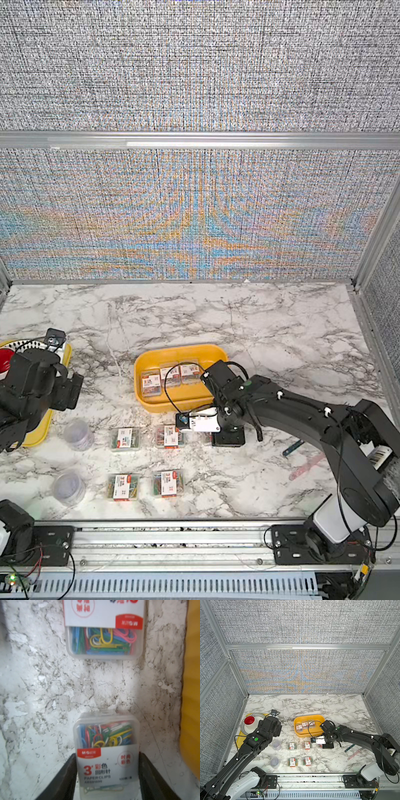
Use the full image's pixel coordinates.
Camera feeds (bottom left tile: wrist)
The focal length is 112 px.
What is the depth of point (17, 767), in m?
0.109
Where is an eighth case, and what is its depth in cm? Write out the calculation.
Pixel: (107, 752)
Edges: (76, 754), (138, 754)
Apparent size = 138 - 76 = 62 px
True size ≈ 4.9 cm
Depth = focal length * true size / apparent size = 112 * 4.9 / 62 = 8.9 cm
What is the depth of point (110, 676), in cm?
10.2
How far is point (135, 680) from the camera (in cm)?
10.6
